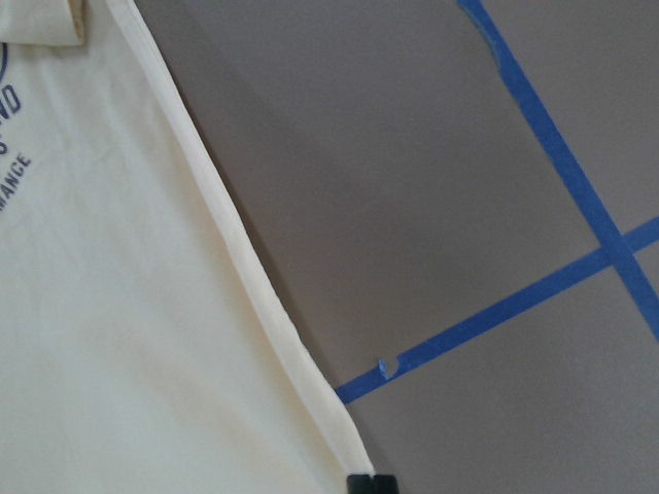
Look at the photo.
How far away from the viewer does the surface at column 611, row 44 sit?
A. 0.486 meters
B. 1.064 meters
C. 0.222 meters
C. 0.222 meters
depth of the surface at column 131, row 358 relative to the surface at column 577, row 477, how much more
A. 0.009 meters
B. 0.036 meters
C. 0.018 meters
B. 0.036 meters
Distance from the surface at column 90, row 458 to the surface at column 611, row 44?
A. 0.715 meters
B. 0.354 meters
B. 0.354 meters
